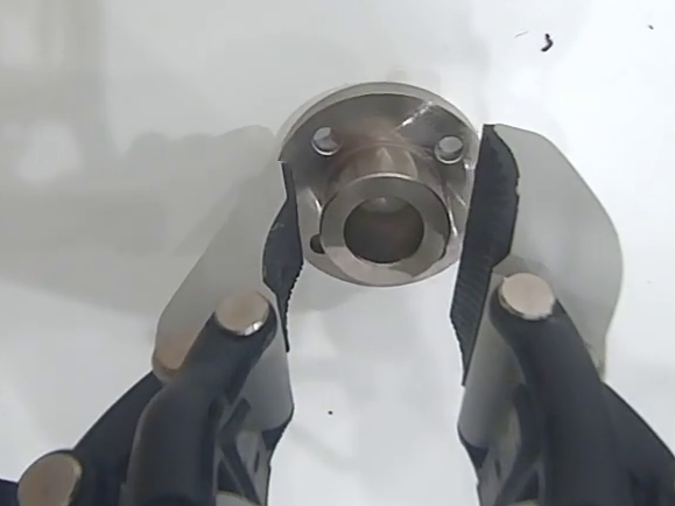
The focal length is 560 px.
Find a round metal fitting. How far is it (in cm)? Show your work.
Location: (382, 157)
Opposite edges: (363, 283), (385, 84)
Size in pixels = √((385 - 363)² + (283 - 84)²) = 200 px
Real size ≈ 4.7 cm
Distance = focal length · real size / size in pixels = 560 · 4.7 / 200 = 13.2 cm
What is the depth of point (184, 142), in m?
0.14
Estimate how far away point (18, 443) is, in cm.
19.2
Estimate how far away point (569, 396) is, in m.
0.07
